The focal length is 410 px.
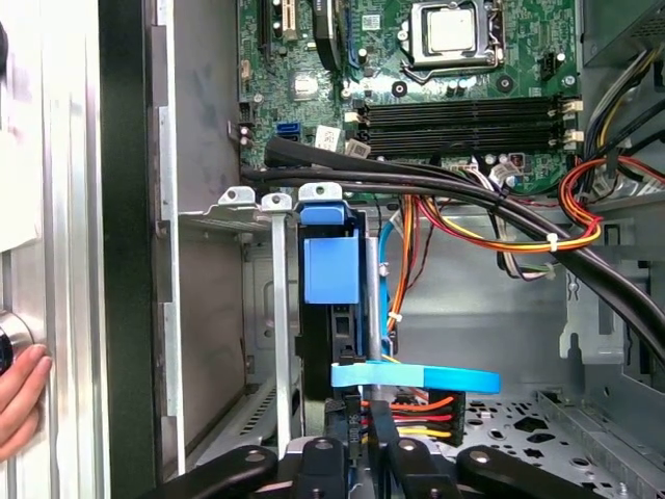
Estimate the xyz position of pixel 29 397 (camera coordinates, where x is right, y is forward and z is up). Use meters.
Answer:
(-0.245, 0.328, -0.116)

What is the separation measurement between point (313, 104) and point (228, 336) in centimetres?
18.0

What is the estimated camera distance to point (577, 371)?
0.304m

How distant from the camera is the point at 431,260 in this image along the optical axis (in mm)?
316

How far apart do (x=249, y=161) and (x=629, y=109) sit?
0.906ft

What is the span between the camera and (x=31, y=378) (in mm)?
332

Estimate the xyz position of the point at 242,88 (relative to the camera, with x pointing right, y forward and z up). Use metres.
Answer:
(-0.069, 0.312, 0.126)

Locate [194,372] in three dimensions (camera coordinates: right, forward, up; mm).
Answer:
(-74, 220, -64)

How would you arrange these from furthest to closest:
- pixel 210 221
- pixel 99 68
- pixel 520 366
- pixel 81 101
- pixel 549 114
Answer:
pixel 81 101, pixel 520 366, pixel 549 114, pixel 210 221, pixel 99 68

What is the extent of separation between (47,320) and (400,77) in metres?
0.351

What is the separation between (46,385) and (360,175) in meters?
0.322

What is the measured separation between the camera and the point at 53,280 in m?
0.345

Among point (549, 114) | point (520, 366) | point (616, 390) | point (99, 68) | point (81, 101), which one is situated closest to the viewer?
point (99, 68)

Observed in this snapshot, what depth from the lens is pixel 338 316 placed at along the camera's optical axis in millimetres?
168

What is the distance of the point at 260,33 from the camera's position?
309 mm

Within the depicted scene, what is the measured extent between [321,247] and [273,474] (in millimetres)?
85

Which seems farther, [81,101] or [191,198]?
[81,101]

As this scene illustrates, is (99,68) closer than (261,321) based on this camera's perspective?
Yes

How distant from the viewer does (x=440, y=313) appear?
0.315 metres

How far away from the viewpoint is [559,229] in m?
0.218

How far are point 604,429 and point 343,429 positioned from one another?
192 millimetres

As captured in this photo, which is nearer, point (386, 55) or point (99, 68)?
point (99, 68)

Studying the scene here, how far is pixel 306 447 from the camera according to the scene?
11.2 cm
